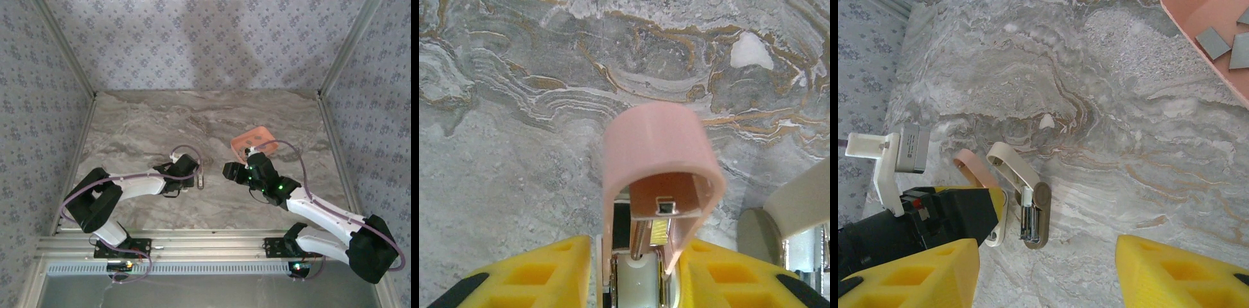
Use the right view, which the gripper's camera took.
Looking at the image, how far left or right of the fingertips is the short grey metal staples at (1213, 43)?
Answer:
127 millimetres to the right
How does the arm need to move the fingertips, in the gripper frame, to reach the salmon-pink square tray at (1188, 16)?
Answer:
117 millimetres to the right, 88 millimetres up, 162 millimetres forward
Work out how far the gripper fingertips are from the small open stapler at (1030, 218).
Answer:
152 millimetres
